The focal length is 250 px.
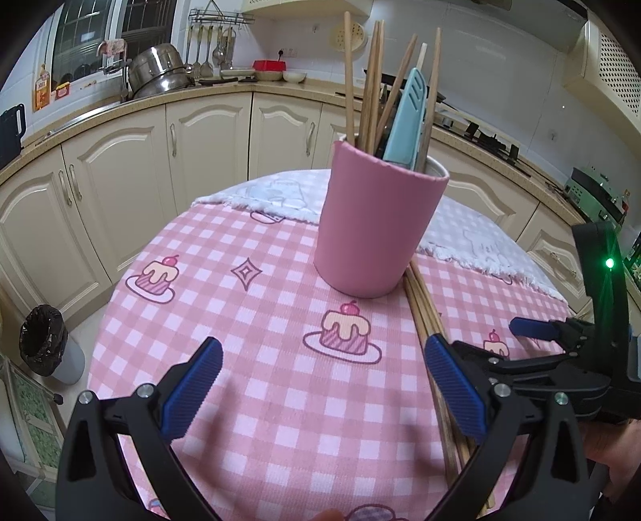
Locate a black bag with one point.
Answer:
[44, 341]

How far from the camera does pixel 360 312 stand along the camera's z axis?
18.6cm

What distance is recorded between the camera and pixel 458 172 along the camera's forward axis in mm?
632

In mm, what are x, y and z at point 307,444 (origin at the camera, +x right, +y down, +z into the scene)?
(-9, 98, 112)

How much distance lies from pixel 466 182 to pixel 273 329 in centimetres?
73.0

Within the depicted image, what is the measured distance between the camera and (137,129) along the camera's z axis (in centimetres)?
58.7

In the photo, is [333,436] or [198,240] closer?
[333,436]

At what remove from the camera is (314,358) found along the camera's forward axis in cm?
15.4

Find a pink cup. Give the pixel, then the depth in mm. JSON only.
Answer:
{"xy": [377, 225], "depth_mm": 151}

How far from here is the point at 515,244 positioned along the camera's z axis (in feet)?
1.095

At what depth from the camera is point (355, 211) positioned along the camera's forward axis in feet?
0.496

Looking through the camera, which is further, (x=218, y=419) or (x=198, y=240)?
(x=198, y=240)

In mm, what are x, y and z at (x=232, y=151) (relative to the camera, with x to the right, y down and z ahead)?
(-438, -563, 1036)

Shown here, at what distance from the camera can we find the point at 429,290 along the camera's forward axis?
217mm

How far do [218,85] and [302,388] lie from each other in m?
1.145

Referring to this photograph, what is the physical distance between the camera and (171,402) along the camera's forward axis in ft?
0.206

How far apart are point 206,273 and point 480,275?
0.289 m

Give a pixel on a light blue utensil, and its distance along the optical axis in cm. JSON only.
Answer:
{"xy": [405, 120], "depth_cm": 16.0}

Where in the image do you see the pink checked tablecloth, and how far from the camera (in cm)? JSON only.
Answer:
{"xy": [248, 385], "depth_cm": 13.2}

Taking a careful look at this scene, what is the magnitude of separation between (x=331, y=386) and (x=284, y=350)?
3.8 cm

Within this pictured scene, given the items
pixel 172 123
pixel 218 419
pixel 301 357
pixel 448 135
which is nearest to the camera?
pixel 218 419
